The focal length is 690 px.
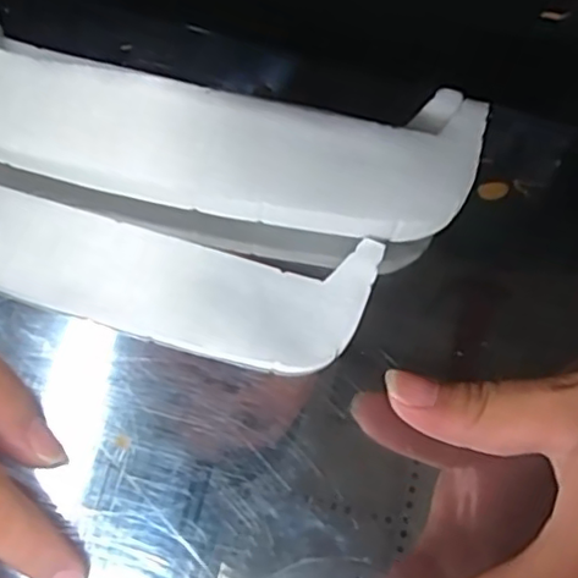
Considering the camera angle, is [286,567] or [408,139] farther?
[408,139]

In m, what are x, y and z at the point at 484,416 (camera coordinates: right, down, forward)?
(0.063, 0.042, 0.230)

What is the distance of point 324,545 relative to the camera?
241mm

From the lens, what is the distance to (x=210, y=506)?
0.241 meters

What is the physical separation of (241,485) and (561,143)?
244mm

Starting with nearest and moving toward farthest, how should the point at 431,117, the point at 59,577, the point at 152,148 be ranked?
the point at 59,577
the point at 152,148
the point at 431,117

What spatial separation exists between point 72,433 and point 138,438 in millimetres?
24

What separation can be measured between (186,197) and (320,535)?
133 millimetres

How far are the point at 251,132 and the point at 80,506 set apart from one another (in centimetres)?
14.7

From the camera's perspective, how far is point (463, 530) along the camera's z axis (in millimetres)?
289

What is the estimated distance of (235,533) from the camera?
23.9 centimetres

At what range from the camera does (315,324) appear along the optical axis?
0.856 ft

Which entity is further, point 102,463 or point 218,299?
point 218,299

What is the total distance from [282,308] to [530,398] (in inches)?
3.56

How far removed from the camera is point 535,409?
0.739 ft

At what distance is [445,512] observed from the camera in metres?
0.297

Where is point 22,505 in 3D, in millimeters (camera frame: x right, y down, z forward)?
(-84, 68, 204)

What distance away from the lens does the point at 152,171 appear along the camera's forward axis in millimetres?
261

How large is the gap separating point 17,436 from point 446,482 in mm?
183

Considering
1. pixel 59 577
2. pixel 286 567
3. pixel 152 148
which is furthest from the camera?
pixel 152 148

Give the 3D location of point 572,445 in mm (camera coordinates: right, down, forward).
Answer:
(85, 48, 218)

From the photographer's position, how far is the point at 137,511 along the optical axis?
23.5 cm

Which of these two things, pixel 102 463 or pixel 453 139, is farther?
pixel 453 139
